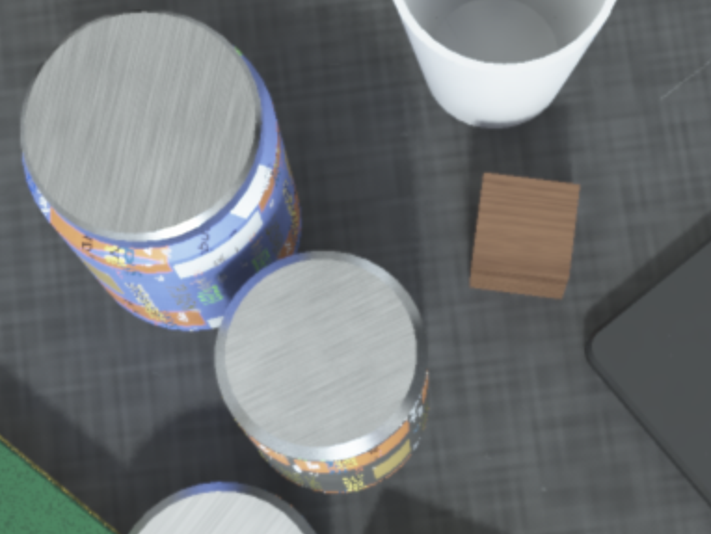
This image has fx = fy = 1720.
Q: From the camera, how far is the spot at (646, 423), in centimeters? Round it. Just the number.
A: 68
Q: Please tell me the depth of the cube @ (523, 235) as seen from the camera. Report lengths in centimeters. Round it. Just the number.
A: 67
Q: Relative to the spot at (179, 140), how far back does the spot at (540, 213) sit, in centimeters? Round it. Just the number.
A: 9
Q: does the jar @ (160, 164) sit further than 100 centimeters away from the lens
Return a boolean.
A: False
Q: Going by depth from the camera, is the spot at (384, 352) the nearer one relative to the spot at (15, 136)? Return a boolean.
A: True
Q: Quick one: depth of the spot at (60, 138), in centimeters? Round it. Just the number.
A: 58
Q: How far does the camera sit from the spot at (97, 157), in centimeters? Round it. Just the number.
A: 58
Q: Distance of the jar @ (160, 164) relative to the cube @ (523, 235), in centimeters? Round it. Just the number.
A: 16
